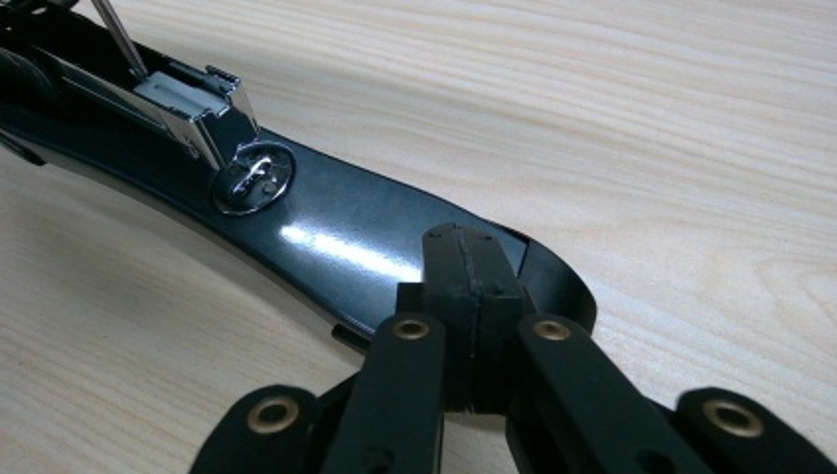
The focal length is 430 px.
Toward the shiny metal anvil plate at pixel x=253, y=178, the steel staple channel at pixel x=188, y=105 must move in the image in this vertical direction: down.
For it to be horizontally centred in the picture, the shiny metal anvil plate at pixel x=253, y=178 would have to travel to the right.
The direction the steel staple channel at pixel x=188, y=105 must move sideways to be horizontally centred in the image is right.
